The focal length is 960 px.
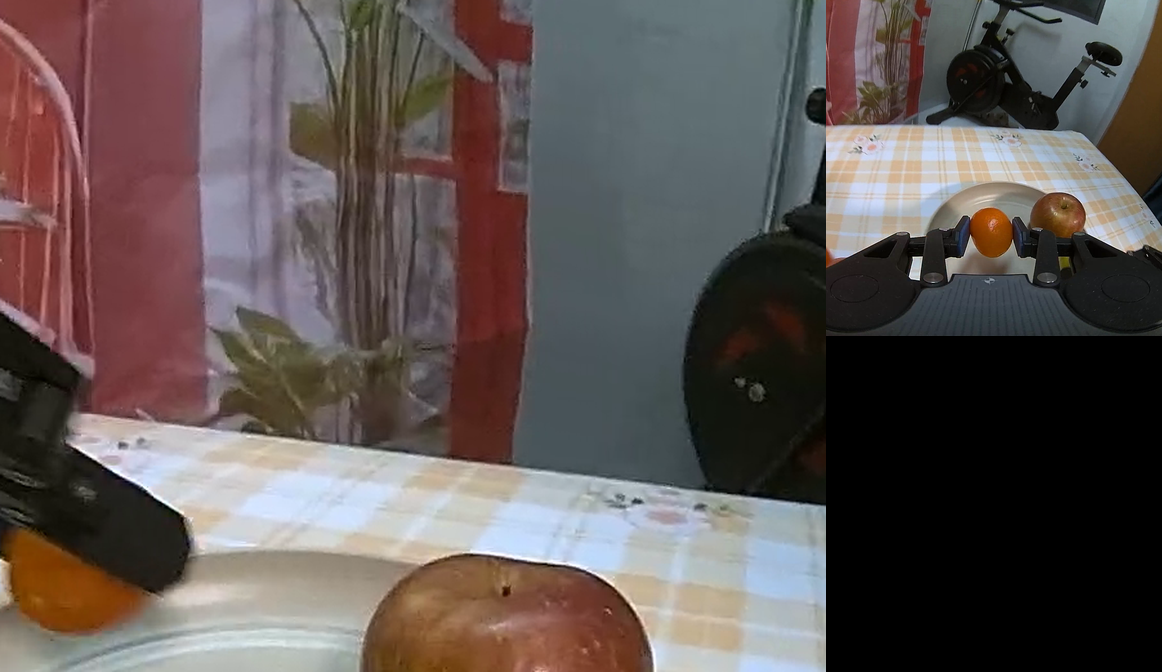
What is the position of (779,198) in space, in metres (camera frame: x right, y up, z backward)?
(0.618, 0.259, -1.566)

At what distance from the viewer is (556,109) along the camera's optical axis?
148.7cm

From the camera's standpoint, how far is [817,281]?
1205 millimetres

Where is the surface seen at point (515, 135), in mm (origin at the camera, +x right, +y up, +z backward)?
(109, 222, -1042)

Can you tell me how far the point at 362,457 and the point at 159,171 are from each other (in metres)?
0.465

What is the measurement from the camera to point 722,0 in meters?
1.506

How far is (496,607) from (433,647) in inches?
0.61

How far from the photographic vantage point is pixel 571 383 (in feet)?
5.106

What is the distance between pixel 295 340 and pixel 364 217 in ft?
0.462

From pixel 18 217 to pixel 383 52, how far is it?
0.385 m

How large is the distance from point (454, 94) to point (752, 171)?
2.571 feet

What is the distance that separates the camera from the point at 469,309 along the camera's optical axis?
1.050 metres

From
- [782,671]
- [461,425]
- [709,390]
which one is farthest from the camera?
[709,390]

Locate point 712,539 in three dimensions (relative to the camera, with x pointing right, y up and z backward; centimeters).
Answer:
(12.3, -7.9, -37.3)

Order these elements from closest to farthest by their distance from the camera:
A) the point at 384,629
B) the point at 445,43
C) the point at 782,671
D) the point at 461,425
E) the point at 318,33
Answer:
the point at 384,629, the point at 782,671, the point at 318,33, the point at 445,43, the point at 461,425

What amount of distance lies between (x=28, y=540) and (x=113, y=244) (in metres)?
0.666

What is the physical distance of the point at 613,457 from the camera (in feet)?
5.207

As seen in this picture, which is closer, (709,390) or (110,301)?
(110,301)

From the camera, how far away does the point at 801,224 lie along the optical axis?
124.2cm

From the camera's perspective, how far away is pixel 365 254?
96.5 centimetres

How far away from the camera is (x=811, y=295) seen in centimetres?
121.7

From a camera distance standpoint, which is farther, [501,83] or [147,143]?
[501,83]
